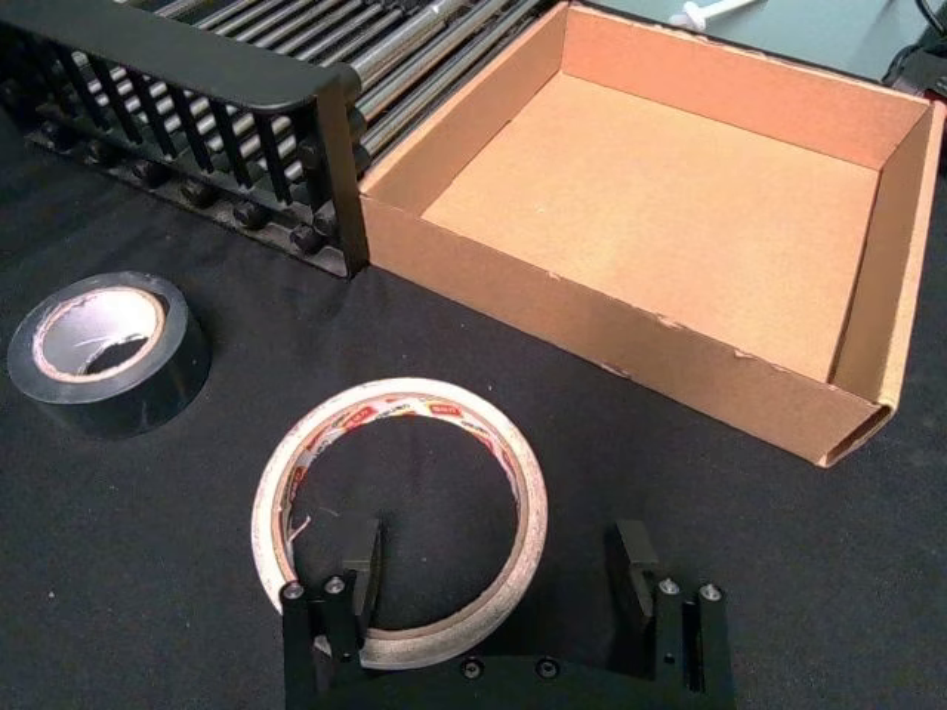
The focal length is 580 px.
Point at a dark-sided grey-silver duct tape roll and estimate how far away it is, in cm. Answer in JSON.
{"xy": [110, 354], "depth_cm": 22.8}
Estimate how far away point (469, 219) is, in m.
0.28
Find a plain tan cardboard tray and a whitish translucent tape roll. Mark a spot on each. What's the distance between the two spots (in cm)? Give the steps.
Plain tan cardboard tray: at (691, 210), depth ≈ 28.4 cm
Whitish translucent tape roll: at (429, 644), depth ≈ 16.6 cm
Offset in the image plane ≈ 19.5 cm
Depth offset = 28.4 - 16.6 = 11.8 cm
Straight-line distance = √(offset in the image plane² + depth offset²) = √(19.5² + 11.8²) = 22.8 cm
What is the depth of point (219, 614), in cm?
17.1
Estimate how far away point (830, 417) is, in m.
0.18
